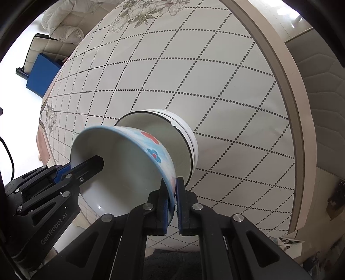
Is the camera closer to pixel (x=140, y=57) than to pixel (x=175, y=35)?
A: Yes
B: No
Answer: B
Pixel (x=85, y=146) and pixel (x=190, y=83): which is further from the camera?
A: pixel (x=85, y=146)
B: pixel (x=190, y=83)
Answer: B
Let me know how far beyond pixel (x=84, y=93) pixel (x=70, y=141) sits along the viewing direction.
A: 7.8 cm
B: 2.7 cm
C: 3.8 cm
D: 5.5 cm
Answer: A
